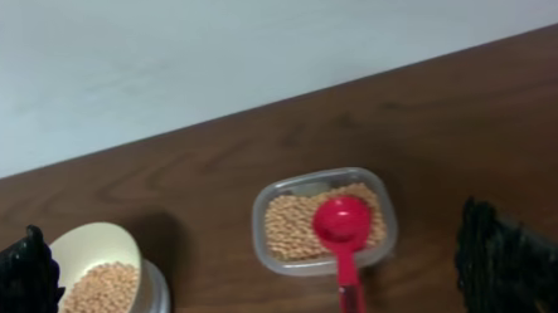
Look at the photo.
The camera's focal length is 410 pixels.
Looking at the image, how far left or right of the fingertips is the bowl at pixel (x=309, y=185)? 8.2 cm to the right
How far is the scoop at pixel (x=341, y=218) beyond where the jaws currently end, along the gripper axis? 30.9 cm
Compute the lateral displacement of the scoop at pixel (x=341, y=218) from the center of the fingertips. 11.4 cm to the right
What depth would a depth sensor at the camera report for the bowl at pixel (x=309, y=185)? 51.5 cm
